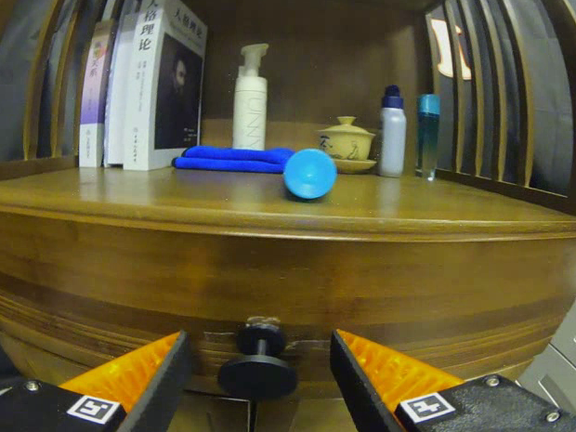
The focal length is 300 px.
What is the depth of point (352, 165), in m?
0.36
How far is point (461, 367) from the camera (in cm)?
15.4
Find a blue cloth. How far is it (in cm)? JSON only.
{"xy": [202, 157], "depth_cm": 34.9}
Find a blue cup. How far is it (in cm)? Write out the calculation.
Pixel: (310, 171)
Edge pixels: (283, 174), (335, 174)
Span in pixels = 335 − 283 = 52 px
Physical span ≈ 3.2 cm
Depth = focal length × physical span ÷ span in pixels = 300 × 3.2 ÷ 52 = 18.5 cm
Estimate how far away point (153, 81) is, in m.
0.30
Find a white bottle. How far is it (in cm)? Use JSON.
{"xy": [248, 85], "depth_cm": 36.7}
